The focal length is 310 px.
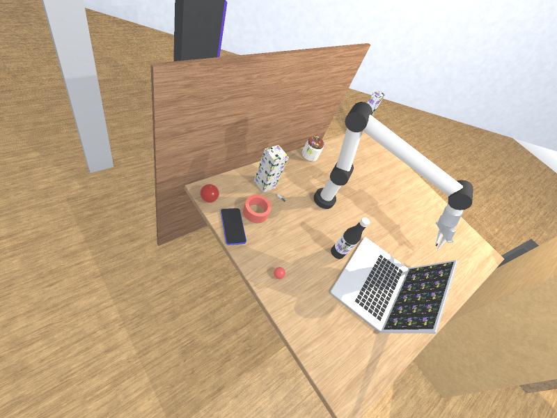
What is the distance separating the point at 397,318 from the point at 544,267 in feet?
2.838

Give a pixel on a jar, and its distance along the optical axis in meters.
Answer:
(312, 148), 1.477 meters

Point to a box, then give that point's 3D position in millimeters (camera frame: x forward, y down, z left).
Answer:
[271,168], at (1223, -159, 28)

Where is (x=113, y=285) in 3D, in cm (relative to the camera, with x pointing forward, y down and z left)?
(178.9, 43.8, 94.1)

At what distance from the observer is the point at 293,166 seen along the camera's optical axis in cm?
148.4

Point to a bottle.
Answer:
[349,239]

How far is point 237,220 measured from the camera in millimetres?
1208

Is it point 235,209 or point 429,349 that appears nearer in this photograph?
point 235,209

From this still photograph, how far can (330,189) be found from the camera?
131.3 cm

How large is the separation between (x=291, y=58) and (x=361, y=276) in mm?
992

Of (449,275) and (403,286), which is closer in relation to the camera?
(449,275)

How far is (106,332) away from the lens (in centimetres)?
164.6

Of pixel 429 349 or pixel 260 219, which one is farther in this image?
pixel 429 349

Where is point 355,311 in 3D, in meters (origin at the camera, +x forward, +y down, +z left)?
(1.120, 0.366, -0.274)

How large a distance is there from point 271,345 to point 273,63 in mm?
1510

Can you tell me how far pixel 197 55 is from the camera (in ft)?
6.416

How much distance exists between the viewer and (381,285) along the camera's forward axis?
121.6cm

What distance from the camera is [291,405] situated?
169.3 cm

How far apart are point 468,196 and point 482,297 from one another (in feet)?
3.044

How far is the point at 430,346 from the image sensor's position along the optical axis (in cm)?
188.2
